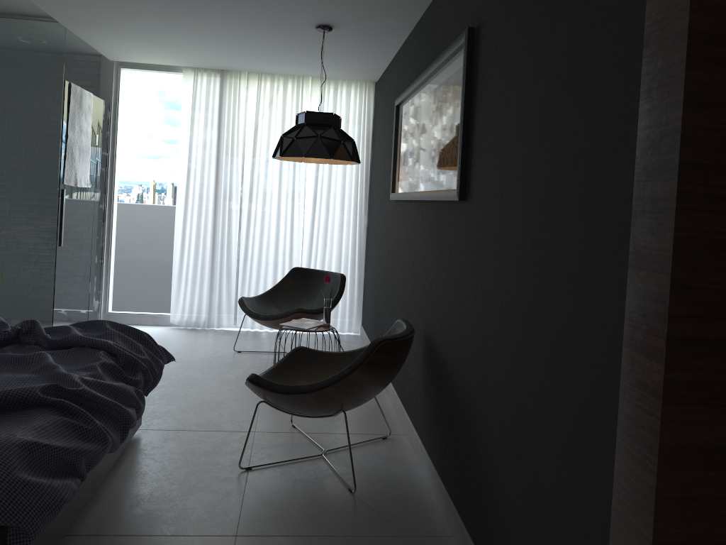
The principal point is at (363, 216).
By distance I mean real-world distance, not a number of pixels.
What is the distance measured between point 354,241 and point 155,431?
3.07 meters

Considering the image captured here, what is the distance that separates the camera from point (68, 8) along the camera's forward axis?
4.17m

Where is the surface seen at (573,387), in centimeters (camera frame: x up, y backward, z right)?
(-42, -154, 52)

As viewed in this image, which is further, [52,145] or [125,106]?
[125,106]

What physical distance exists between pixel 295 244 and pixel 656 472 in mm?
5411

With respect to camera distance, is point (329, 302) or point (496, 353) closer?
point (496, 353)

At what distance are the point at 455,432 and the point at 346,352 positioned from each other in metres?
1.08

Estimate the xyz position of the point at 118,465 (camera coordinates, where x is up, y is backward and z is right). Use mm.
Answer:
(-1171, -2953, -1152)

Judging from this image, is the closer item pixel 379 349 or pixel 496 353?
pixel 496 353

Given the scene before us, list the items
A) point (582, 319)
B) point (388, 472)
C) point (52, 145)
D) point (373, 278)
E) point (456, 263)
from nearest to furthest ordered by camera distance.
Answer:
point (582, 319), point (456, 263), point (388, 472), point (52, 145), point (373, 278)

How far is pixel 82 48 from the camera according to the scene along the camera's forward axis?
570cm

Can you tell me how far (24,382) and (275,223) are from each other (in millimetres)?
3752

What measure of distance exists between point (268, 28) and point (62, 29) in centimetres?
167

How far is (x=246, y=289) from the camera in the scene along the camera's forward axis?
6.09m

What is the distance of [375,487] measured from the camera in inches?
114

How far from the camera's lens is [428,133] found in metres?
3.43

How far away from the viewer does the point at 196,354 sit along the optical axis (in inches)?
199

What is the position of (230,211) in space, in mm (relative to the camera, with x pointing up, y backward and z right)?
(52, -6008, -1269)

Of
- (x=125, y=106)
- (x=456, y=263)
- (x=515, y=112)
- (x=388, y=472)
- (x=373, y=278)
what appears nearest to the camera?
(x=515, y=112)

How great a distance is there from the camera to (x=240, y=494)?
2729 mm

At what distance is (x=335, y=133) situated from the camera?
4.11m

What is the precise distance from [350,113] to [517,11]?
4.12 meters

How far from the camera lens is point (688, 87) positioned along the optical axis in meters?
0.82
